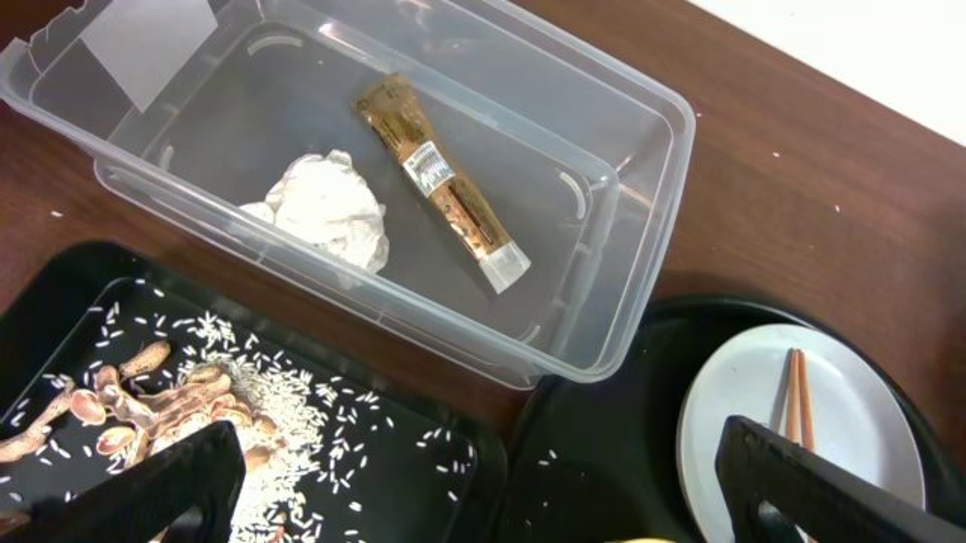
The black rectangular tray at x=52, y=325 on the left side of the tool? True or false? true
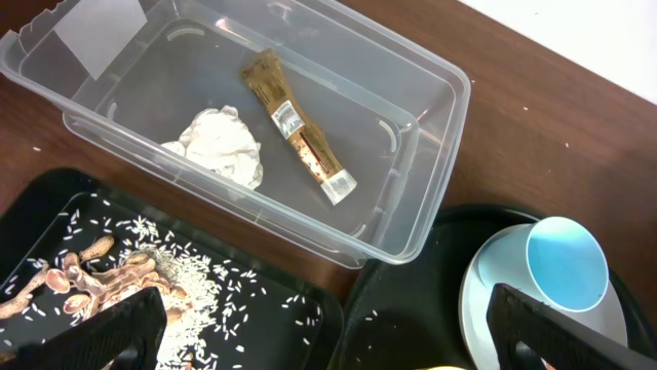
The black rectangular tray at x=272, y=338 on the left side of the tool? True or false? true
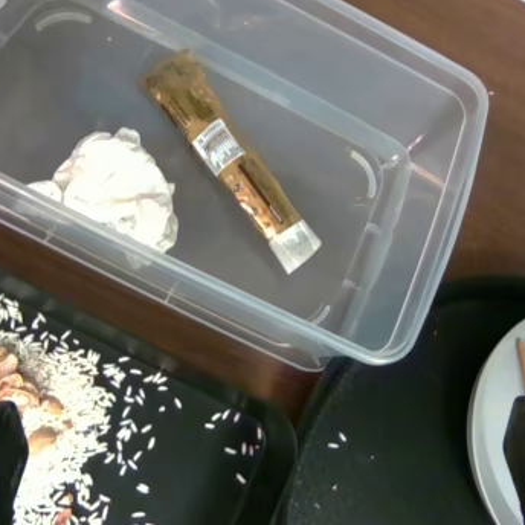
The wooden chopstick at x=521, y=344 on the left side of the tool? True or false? false
